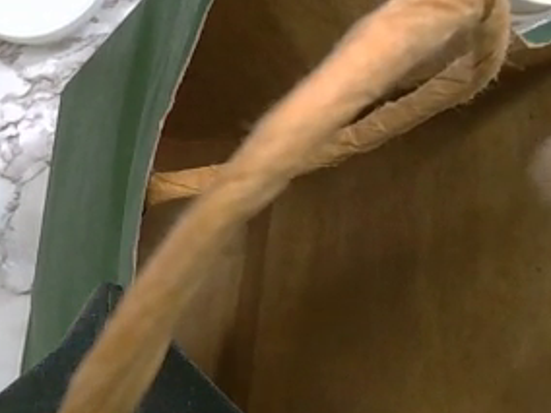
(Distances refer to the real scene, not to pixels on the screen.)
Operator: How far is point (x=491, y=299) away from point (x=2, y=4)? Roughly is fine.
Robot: Just about 12in.
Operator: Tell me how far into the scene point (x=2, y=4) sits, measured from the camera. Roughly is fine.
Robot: It's about 15in away.
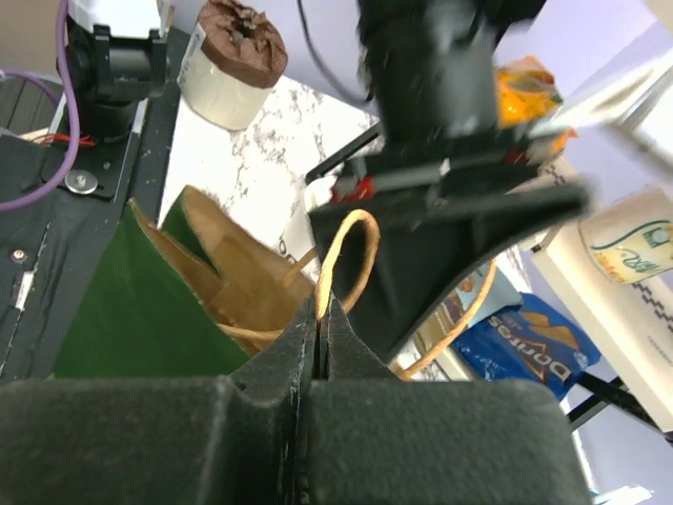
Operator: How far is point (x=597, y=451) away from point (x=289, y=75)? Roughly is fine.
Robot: Just about 33in.
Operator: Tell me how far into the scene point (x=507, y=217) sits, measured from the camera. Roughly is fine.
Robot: It's about 6in away.
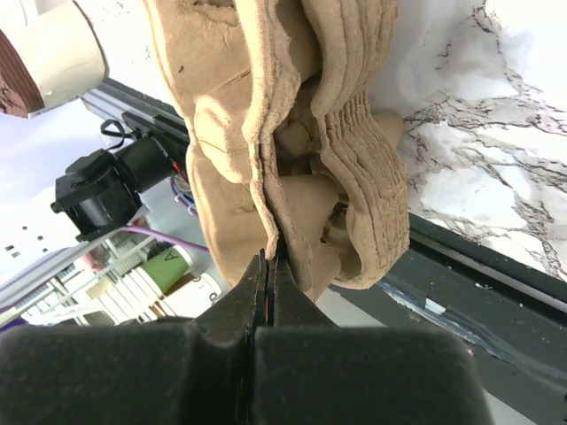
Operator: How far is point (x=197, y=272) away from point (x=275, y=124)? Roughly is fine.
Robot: Just about 29in.
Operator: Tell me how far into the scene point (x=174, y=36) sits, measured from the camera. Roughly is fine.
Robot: It's about 6in away.
